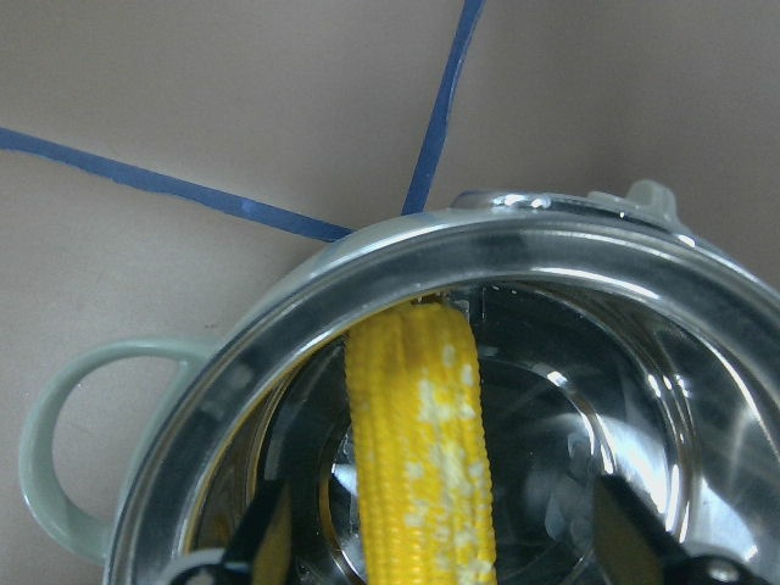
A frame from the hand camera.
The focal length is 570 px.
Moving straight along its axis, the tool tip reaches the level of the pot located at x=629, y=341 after 2.9 inches.
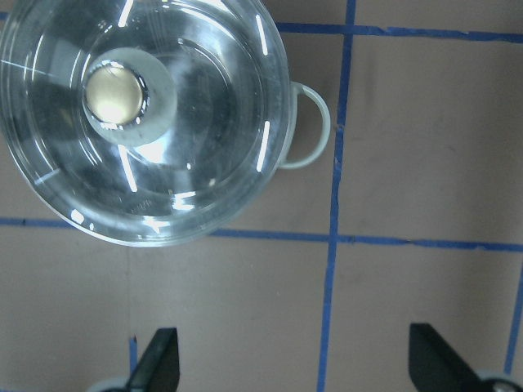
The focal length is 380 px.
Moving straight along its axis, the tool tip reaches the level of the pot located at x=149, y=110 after 4.3 inches.
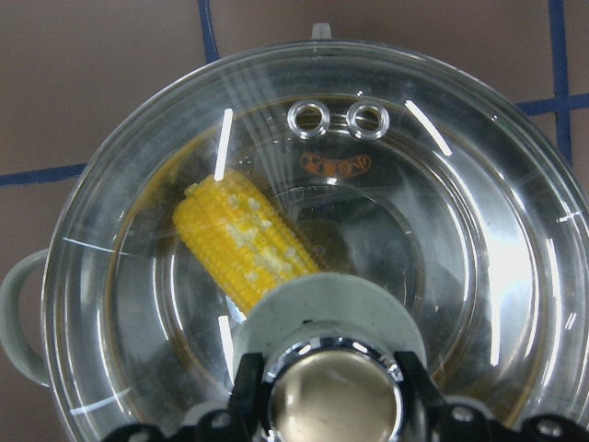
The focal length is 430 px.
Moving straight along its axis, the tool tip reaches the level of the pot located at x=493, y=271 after 2.7 inches.
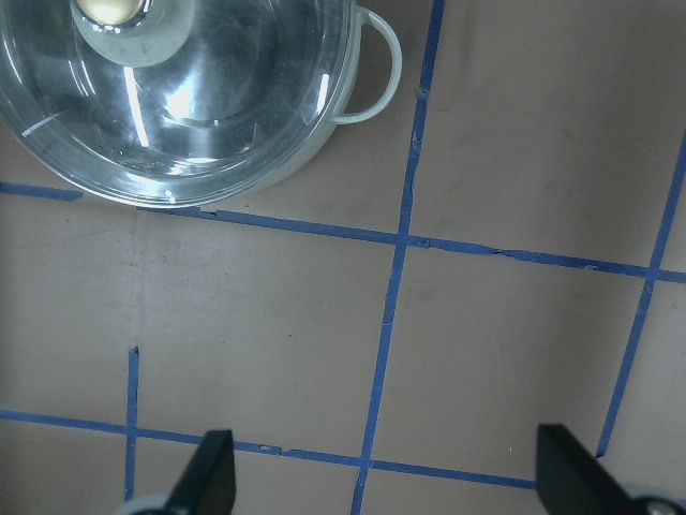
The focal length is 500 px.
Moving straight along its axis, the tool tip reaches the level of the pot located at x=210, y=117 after 10.1 inches.
